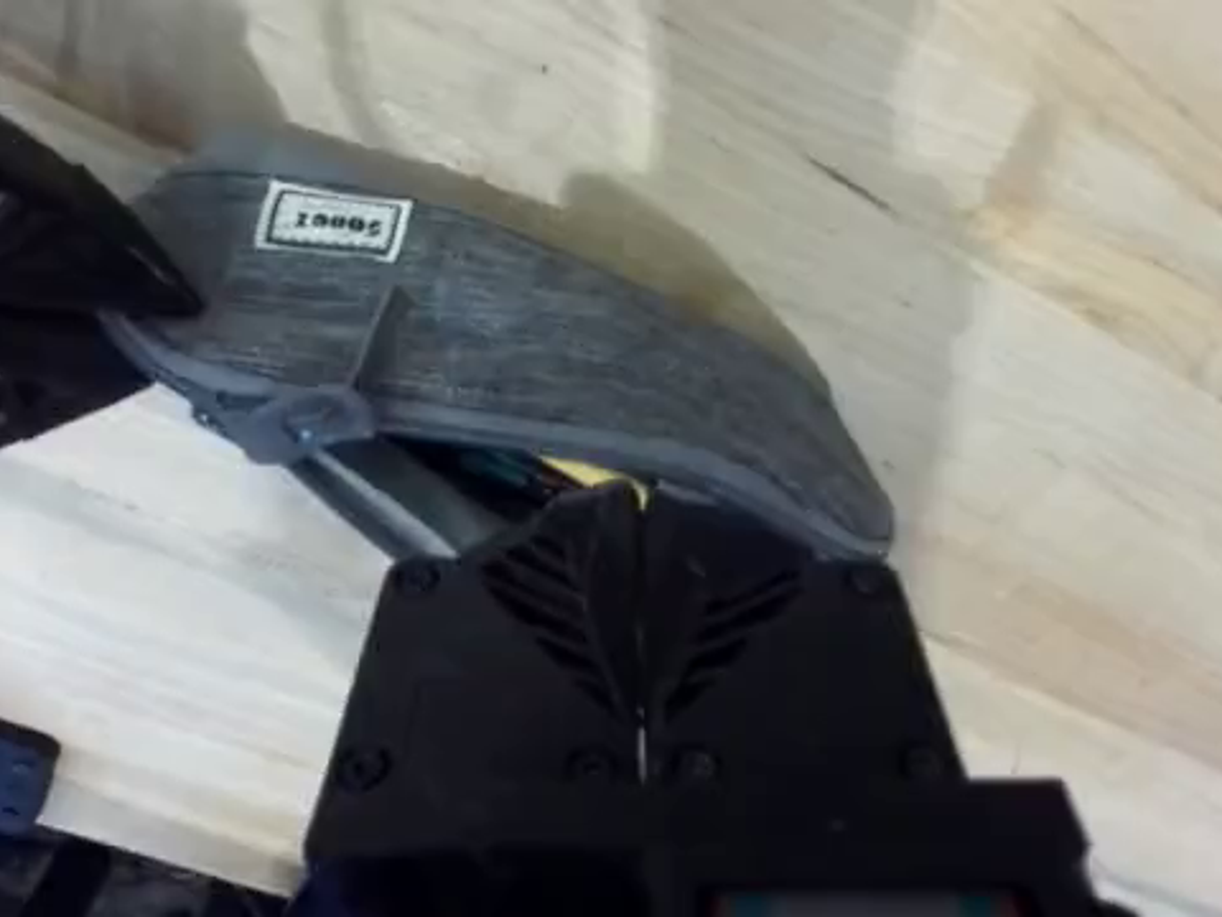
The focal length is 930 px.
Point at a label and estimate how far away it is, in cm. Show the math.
Location: (322, 220)
Endpoints: (264, 214), (402, 234)
Size in pixels = √((402 - 264)² + (234 - 214)²) = 139 px
Real size ≈ 3.6 cm
Depth = focal length · real size / size in pixels = 930 · 3.6 / 139 = 24.1 cm
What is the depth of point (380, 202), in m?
0.246
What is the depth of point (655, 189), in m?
0.275
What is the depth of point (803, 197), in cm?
27.5
